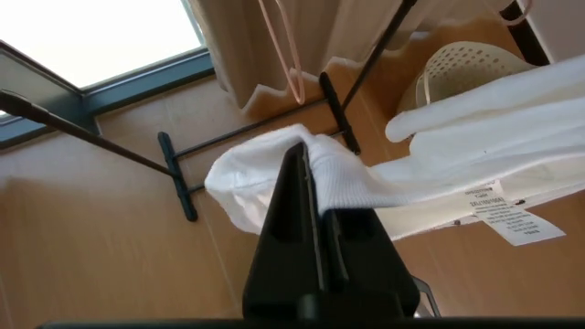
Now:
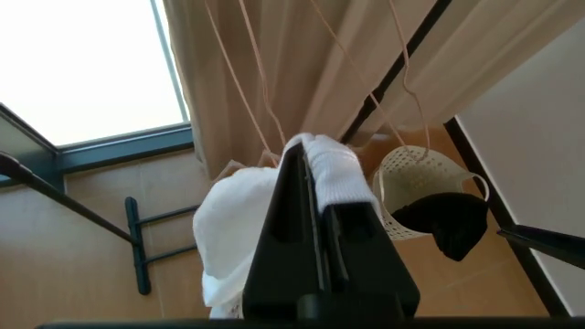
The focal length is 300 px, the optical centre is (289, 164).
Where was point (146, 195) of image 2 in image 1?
[177, 128]
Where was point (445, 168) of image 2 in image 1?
[502, 65]
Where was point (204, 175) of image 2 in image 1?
[232, 104]
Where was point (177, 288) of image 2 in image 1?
[222, 214]
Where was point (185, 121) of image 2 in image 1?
[202, 44]
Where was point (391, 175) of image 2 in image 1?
[435, 80]
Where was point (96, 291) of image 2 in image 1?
[149, 222]
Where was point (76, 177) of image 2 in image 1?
[106, 118]
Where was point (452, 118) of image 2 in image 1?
[513, 2]
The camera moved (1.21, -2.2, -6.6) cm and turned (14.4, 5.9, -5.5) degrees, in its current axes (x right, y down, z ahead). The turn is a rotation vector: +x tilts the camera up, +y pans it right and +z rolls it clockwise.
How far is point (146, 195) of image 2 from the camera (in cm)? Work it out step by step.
In image 1: (177, 128)
Lens distortion: small
With the camera's turn undone = (177, 128) rotated by (-14.4, -5.9, 5.5) degrees = (141, 191)
Parallax in x = 141 - 146 = -5 px, too small to triangulate
Estimated depth ≈ 127.0 cm
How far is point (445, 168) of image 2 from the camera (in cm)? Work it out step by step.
In image 1: (502, 65)
Lens distortion: small
With the camera's turn undone = (502, 65) rotated by (-14.4, -5.9, 5.5) degrees = (456, 164)
Parallax in x = 456 - 445 = 11 px
Pixels from centre = 456 - 289 = 167 px
Depth = (focal length * move right - pixels from centre * move ahead) / parallax = (300 * 1.21 - 167 * (-6.6)) / 11 = (363 - (-1102.2)) / 11 = 1465.2 / 11 = 133.2 cm
